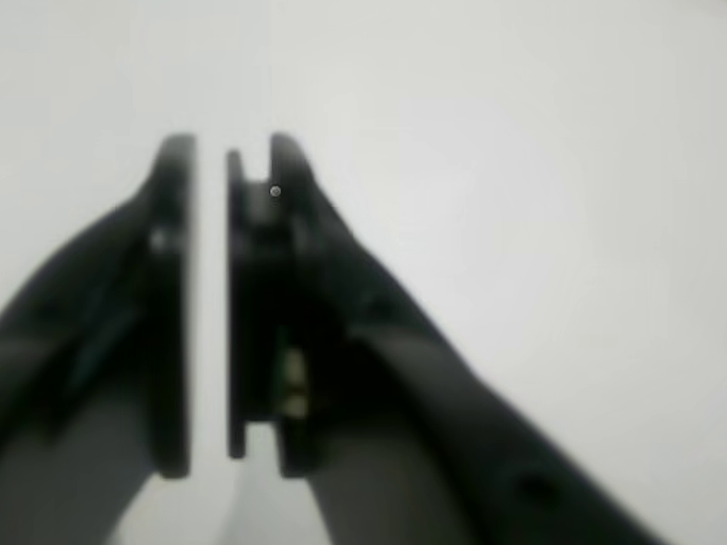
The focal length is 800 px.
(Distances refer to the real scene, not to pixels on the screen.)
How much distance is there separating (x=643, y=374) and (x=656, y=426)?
12 mm

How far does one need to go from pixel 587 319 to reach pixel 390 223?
1.99 inches

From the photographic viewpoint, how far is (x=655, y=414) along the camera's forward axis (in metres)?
0.198

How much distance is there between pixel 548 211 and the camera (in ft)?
0.657

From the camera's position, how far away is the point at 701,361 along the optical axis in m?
0.203

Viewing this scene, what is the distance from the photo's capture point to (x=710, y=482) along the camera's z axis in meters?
0.197

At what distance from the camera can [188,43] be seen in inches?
7.25

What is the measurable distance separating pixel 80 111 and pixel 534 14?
116mm

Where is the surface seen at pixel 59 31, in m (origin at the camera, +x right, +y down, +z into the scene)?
(-0.071, -0.057, 0.177)

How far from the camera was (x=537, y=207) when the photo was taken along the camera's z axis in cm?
19.9

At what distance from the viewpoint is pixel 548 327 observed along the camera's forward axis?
7.68 inches

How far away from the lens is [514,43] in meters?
0.206

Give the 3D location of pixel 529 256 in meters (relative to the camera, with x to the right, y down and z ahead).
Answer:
(0.037, -0.004, 0.197)

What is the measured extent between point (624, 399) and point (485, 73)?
0.272 feet

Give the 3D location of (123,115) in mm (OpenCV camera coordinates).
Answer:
(-55, -36, 177)

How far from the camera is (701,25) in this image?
0.222 metres
